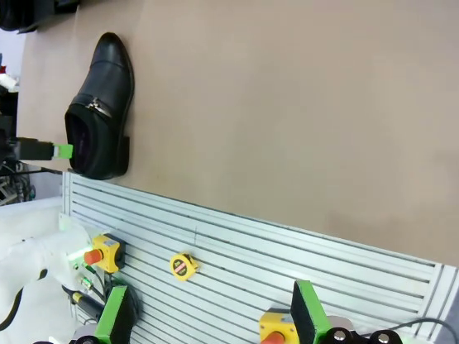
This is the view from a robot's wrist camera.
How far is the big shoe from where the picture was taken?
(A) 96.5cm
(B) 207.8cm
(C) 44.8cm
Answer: C
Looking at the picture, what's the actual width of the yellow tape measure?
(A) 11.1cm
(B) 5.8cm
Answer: B
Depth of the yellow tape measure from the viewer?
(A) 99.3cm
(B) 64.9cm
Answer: B
